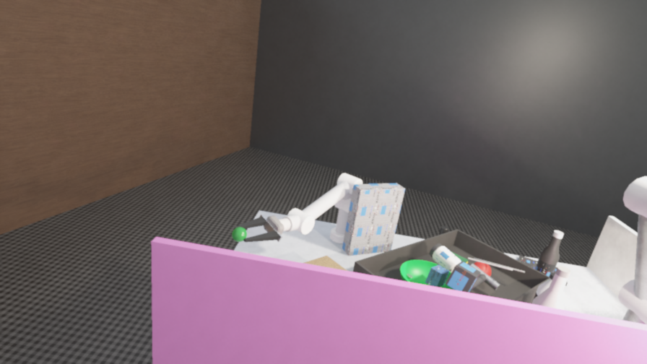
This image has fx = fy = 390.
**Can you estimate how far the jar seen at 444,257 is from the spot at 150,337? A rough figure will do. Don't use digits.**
one hundred forty-nine centimetres

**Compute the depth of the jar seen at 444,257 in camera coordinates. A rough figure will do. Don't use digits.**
one hundred forty centimetres

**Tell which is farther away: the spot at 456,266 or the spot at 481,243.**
the spot at 481,243

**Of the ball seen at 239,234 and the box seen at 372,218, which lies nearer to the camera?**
the ball

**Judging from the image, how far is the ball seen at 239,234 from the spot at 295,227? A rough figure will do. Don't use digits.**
twenty-four centimetres

